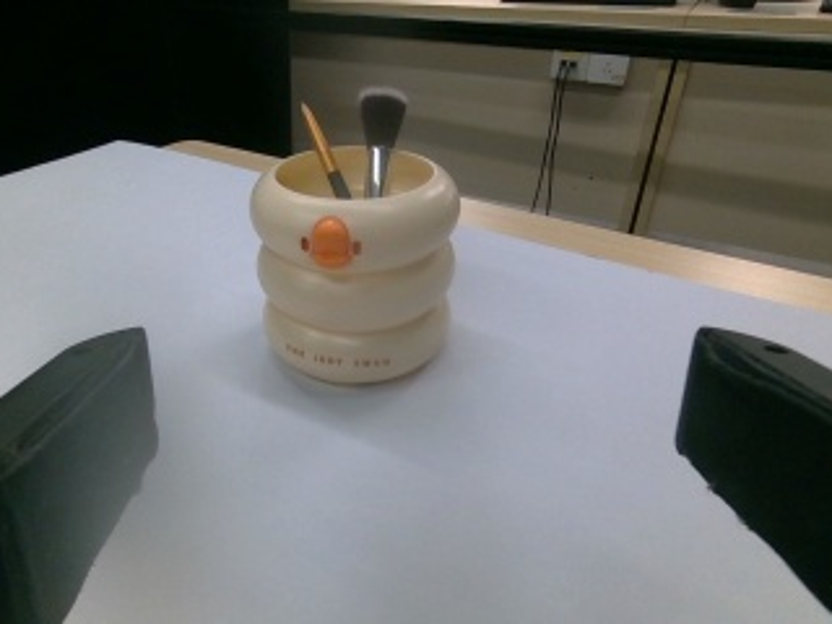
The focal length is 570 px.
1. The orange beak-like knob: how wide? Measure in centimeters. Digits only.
2.0
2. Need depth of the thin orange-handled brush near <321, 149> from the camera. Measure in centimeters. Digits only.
29.9
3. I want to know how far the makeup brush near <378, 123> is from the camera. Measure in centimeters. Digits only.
29.2
